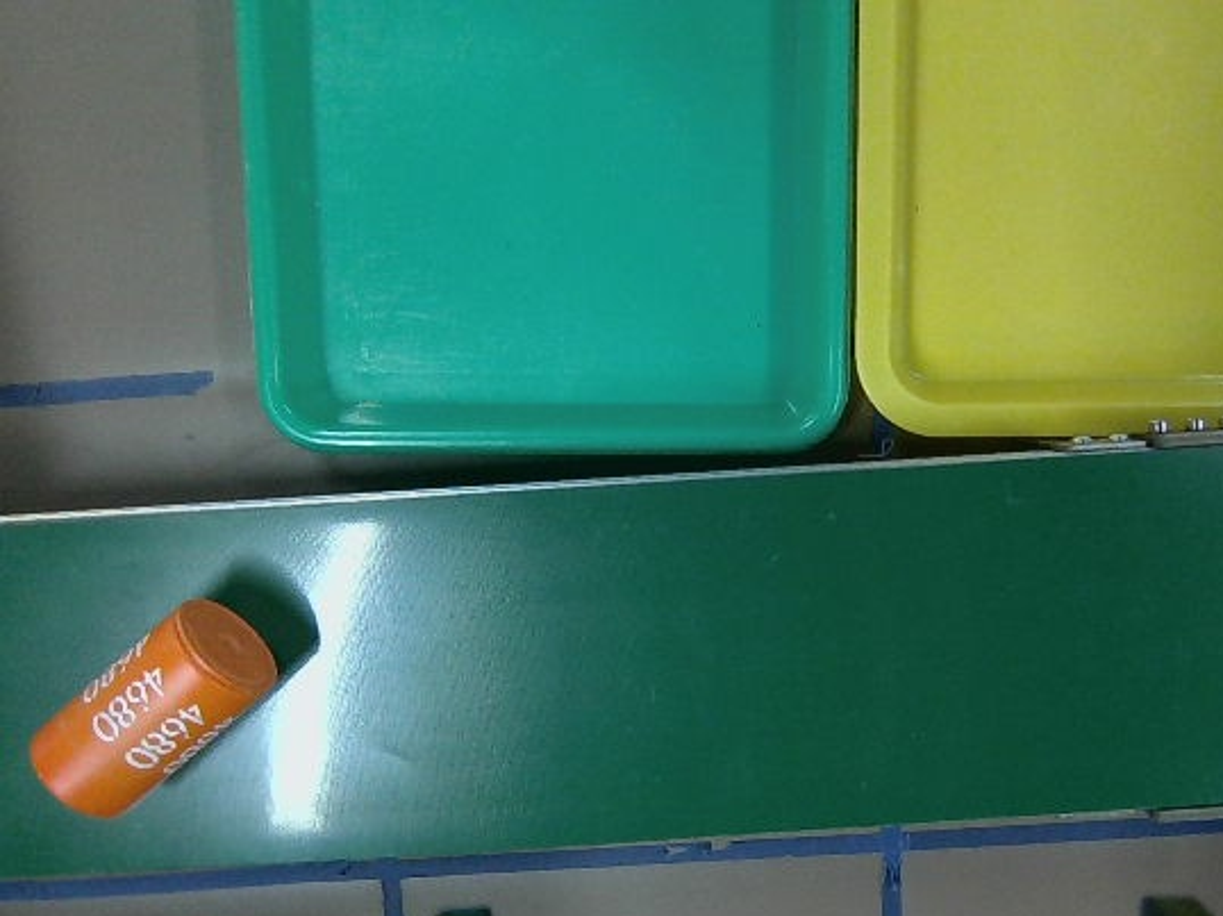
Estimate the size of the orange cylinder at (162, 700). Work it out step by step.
Physical size ≈ 10.0 cm
Opposite edges: (56, 795), (249, 625)
Size in the image = √((249 − 56)² + (795 − 625)²) = 257 px
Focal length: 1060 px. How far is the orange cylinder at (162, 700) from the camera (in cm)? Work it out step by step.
Distance = focal length × physical size ÷ size in the image = 1060 × 10.0 ÷ 257 = 41.2 cm
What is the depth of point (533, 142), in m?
0.456
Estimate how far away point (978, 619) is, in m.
0.423
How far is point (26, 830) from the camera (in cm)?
43.8
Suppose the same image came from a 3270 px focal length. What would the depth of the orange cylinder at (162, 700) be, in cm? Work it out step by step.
Distance = focal length × physical size ÷ size in the image = 3270 × 10.0 ÷ 257 = 127.2 cm
